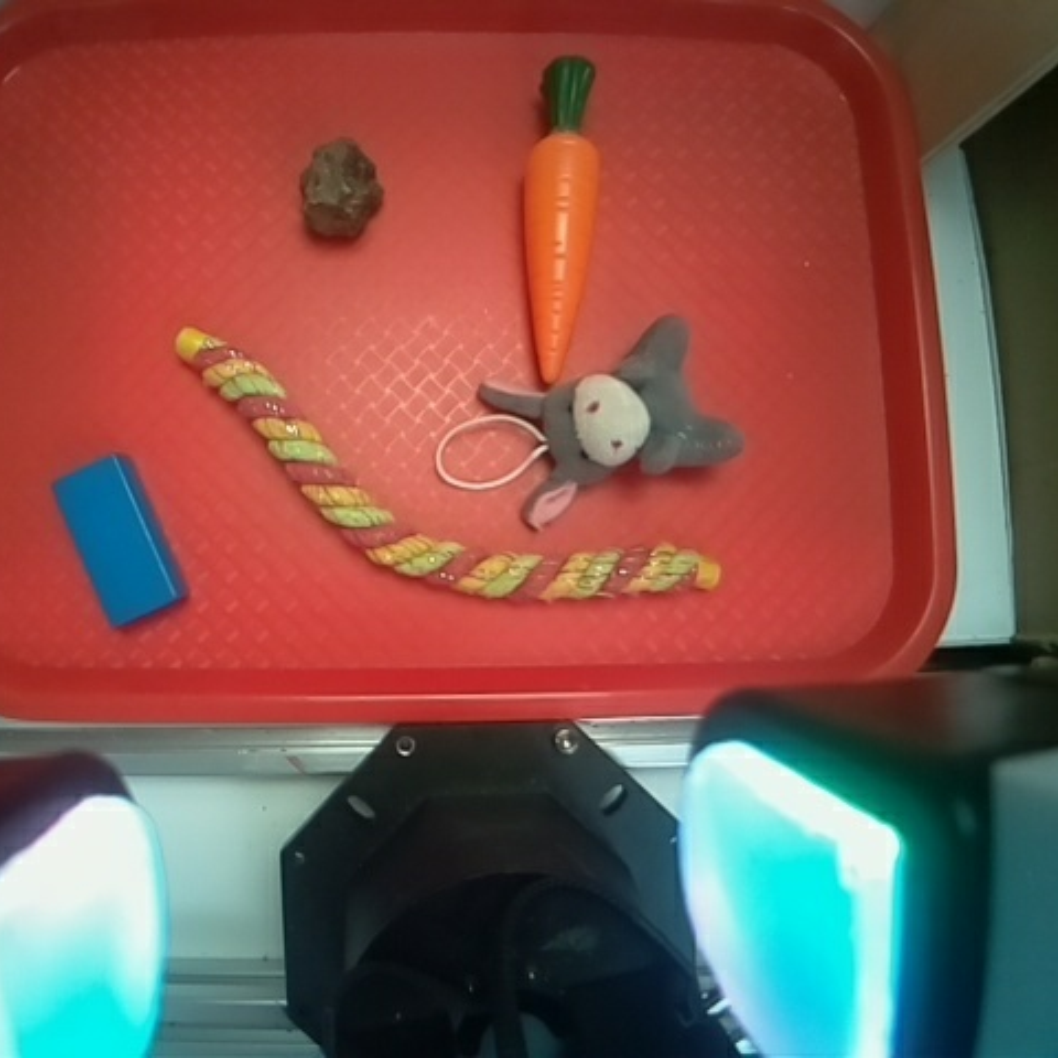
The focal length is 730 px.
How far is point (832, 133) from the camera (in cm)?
30.4
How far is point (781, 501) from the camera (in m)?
0.296
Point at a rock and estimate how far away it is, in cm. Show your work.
Location: (338, 190)
Endpoints: (341, 139), (341, 241)
Size in pixels = 241 - 139 = 102 px
Actual size: about 3.9 cm
Depth = focal length * actual size / size in pixels = 730 * 3.9 / 102 = 27.9 cm
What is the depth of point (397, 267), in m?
0.298
